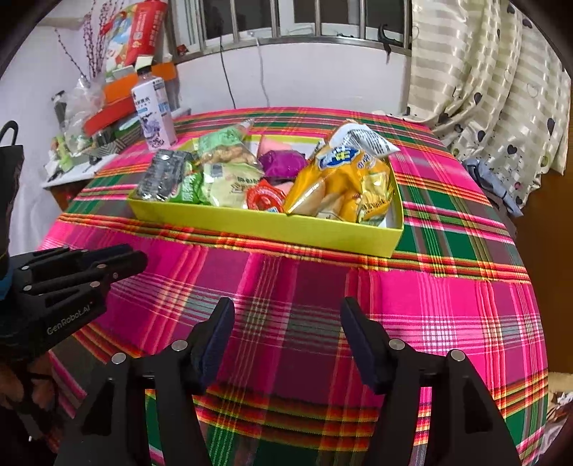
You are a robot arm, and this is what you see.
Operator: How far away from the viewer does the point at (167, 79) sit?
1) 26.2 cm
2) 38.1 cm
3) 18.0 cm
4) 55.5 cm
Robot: 4
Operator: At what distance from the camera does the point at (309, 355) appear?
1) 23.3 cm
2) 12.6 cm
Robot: 2
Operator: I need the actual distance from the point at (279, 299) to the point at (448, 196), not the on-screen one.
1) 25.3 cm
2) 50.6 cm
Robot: 1
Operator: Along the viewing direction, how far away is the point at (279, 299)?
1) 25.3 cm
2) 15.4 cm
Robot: 2
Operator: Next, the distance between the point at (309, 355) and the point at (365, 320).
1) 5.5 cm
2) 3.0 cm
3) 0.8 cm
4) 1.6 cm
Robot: 1
